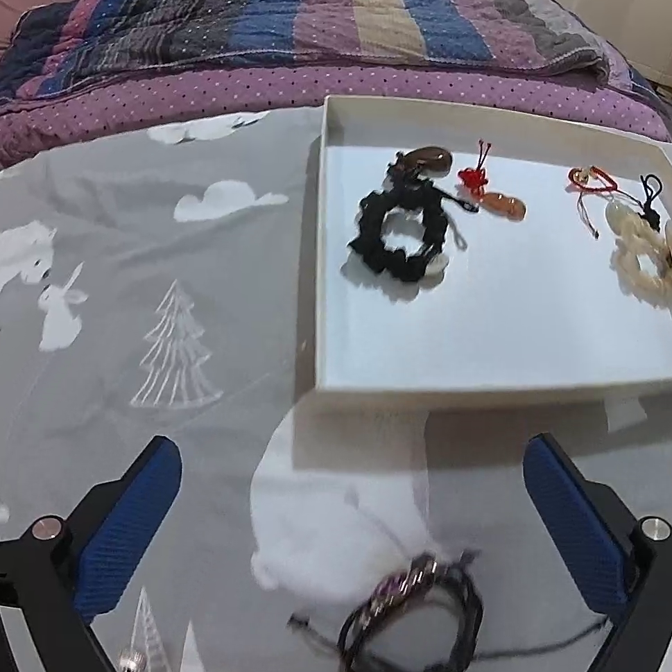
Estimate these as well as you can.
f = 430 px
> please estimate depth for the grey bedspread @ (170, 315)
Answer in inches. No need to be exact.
9 in
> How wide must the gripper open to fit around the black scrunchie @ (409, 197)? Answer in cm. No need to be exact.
5 cm
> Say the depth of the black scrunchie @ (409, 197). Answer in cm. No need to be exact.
27 cm
